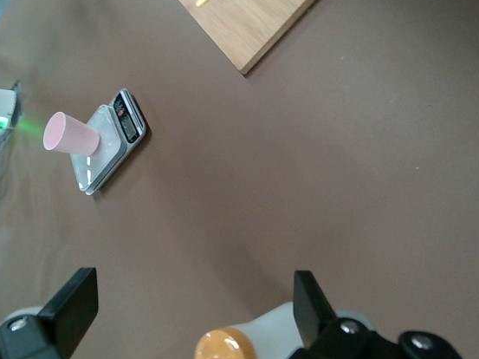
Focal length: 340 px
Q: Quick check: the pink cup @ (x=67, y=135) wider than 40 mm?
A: yes
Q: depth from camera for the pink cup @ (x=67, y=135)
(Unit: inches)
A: about 24.2 in
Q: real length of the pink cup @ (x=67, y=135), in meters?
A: about 0.105 m
